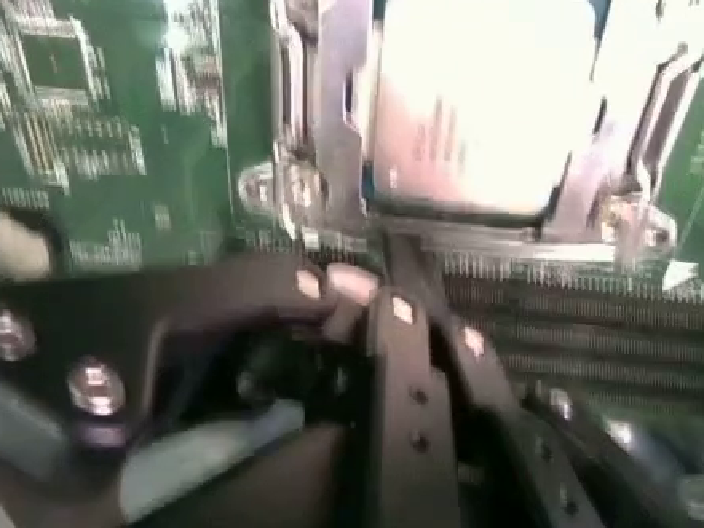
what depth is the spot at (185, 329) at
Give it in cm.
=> About 8.8 centimeters.
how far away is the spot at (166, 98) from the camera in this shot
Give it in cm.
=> About 14.6 centimeters.
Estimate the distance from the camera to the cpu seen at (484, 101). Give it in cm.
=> About 12.8 centimeters.
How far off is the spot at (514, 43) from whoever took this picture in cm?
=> About 12.1 centimeters.
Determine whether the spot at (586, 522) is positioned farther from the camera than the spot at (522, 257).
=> No.
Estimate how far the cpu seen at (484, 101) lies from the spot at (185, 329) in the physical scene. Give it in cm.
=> About 7.6 centimeters.
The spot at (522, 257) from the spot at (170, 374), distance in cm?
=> About 9.6 centimeters.
